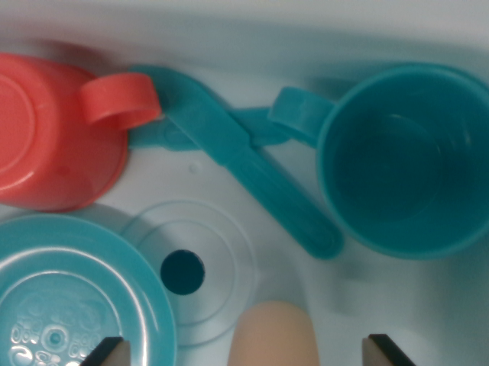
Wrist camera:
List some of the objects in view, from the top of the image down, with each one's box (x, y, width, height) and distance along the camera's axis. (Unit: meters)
red plastic cup: [0, 53, 161, 159]; 0.146 m
teal plastic cup: [269, 65, 220, 194]; 0.177 m
teal plastic utensil: [131, 66, 212, 192]; 0.179 m
teal plastic utensil: [129, 108, 160, 43]; 0.181 m
teal plastic utensil: [0, 214, 176, 152]; 0.183 m

